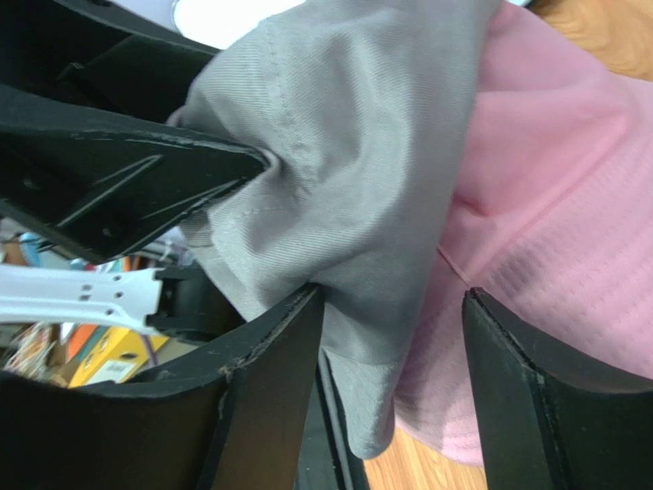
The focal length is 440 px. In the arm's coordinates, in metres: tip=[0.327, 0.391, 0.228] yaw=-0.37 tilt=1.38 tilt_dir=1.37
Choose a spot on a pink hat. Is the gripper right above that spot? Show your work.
Pink hat: at (602, 229)
Spot straight below the gripper: (387, 293)
Gap right in the picture ≈ 0.062 m
Gap up in the picture ≈ 0.020 m
Picture right, in the arm's axes = (cos(yaw), sin(yaw)) = (cos(-0.37), sin(-0.37)) = (0.932, -0.362)
Picture up, in the arm's axes = (-sin(yaw), cos(yaw)) = (0.362, 0.932)
Move = gap right · picture right + gap up · picture up = 0.062 · (0.932, -0.362) + 0.020 · (0.362, 0.932) = (0.065, -0.004) m
Goal = tip + move = (0.327, 0.391) + (0.065, -0.004) = (0.392, 0.387) m
Length of the move = √(0.065² + (-0.004)²) = 0.065 m
Lined up (within 0.02 m)? 0.065 ≥ 0.02, so no
